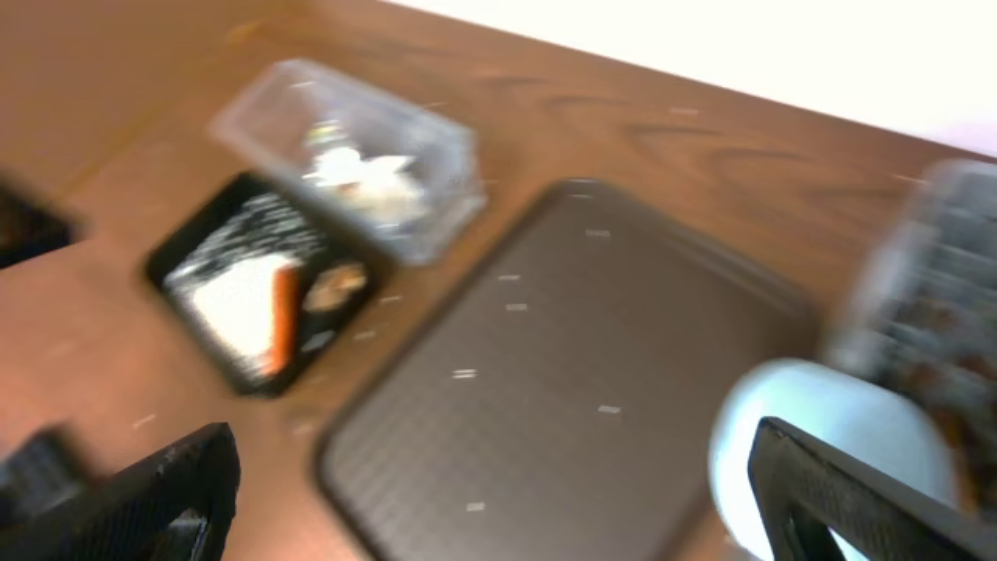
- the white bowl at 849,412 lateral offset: Right 7.0 in.
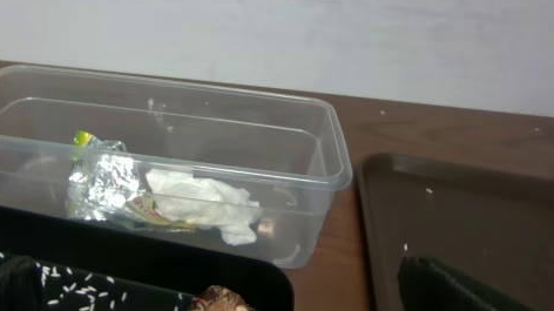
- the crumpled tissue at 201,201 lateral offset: Left 0.6 in.
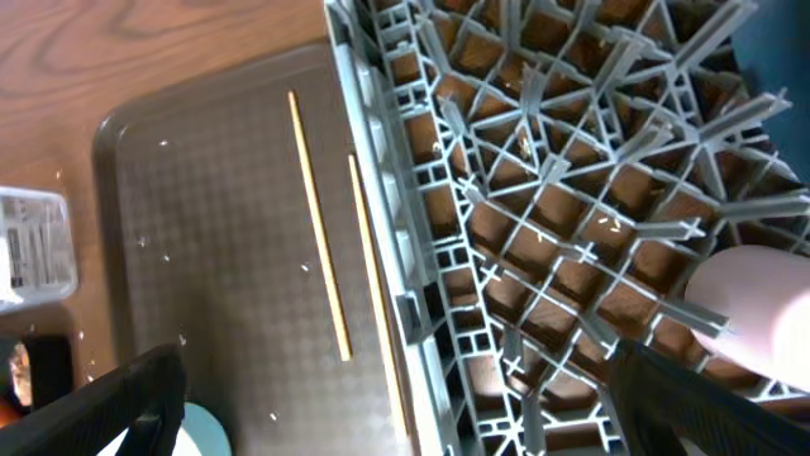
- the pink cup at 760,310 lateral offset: Right 6.9 in.
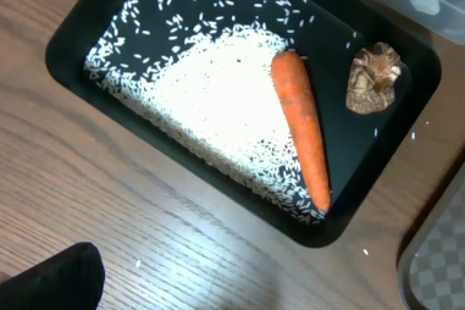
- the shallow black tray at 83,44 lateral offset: Left 7.0 in.
